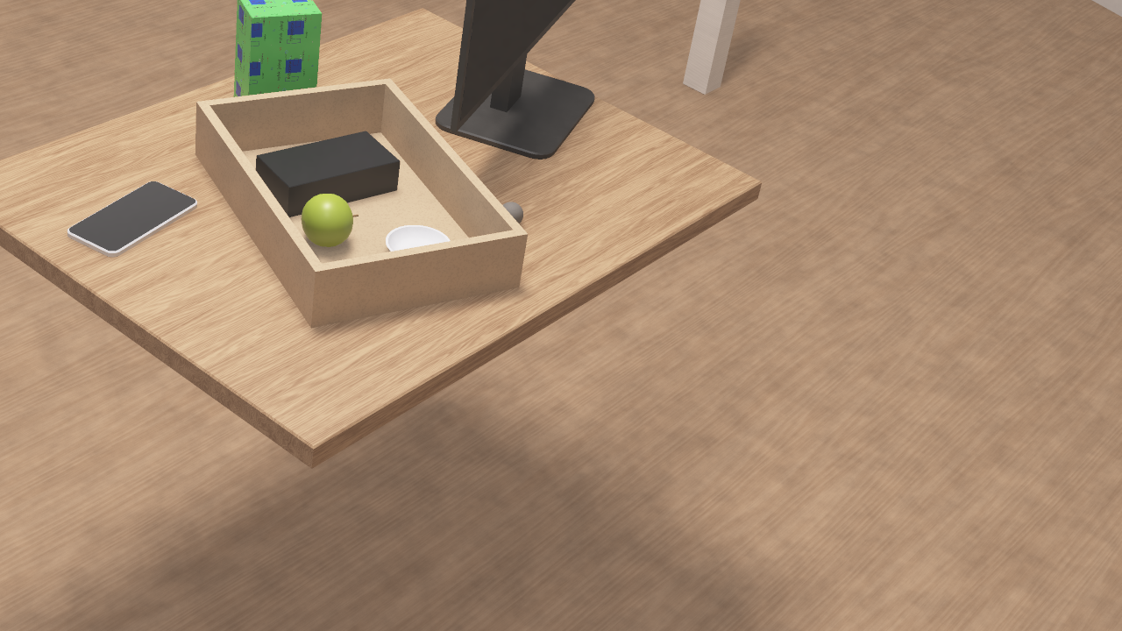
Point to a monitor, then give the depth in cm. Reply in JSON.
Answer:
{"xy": [521, 95], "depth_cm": 226.1}

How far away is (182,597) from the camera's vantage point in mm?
2485

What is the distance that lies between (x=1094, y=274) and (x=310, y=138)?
2220mm

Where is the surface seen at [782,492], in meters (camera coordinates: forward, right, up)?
(2.898, 0.396, -0.317)

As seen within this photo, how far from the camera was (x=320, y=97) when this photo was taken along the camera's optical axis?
6.740 feet

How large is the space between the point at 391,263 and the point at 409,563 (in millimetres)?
959

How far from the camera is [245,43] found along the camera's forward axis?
2057 mm

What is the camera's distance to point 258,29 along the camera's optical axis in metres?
2.03

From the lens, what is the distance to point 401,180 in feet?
6.70

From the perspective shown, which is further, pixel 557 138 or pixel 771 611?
pixel 771 611

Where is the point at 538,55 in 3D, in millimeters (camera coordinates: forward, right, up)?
(4160, -57, 667)

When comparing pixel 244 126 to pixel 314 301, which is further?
pixel 244 126

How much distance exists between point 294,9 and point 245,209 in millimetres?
309

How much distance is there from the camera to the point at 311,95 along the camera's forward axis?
204.6 centimetres

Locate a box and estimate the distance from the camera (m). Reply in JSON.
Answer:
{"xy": [329, 171], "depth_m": 1.952}

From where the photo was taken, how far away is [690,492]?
2.86m

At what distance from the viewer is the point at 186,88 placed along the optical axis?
3.75 meters

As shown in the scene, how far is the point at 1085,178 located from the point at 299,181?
2692 mm

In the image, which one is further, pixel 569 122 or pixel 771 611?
pixel 771 611
